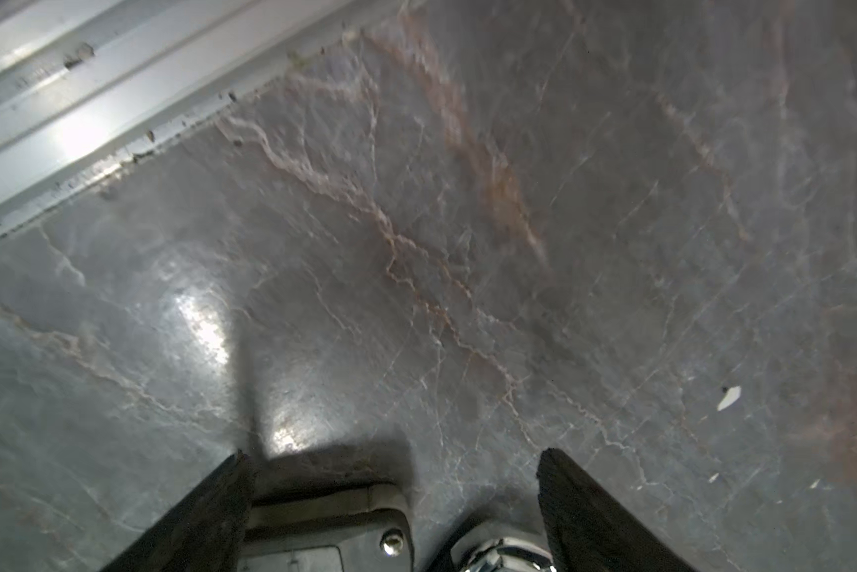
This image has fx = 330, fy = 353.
Operator: Distance check: which is farther from the gripper's fingertips, the black flip key located at x=323, y=543 or the chrome-tipped key located at x=503, y=564? Format: JSON
Robot: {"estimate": "chrome-tipped key"}
Operator: With a reach of 200 millimetres from the fingertips, would the gripper be able to touch the aluminium rail located at x=49, y=130 without moving the arm? Format: JSON
Robot: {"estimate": true}
